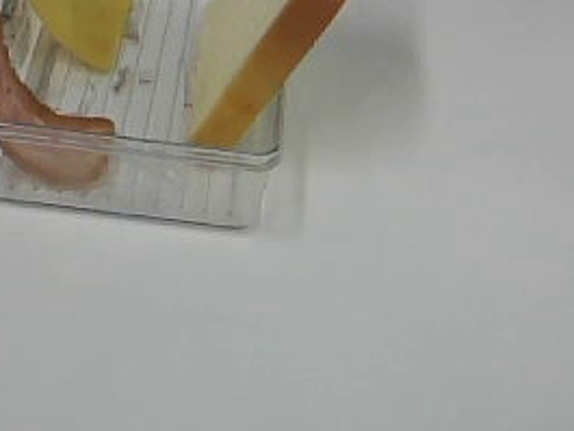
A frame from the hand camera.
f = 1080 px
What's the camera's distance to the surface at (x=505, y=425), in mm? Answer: 424mm.
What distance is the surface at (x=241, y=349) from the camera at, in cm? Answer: 43.2cm.
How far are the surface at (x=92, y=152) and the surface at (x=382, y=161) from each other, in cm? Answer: 14.4cm.
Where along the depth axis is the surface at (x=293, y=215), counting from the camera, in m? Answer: 0.487m.
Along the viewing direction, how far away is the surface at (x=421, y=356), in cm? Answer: 44.2cm.
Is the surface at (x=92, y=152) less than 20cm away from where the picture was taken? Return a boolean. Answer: False
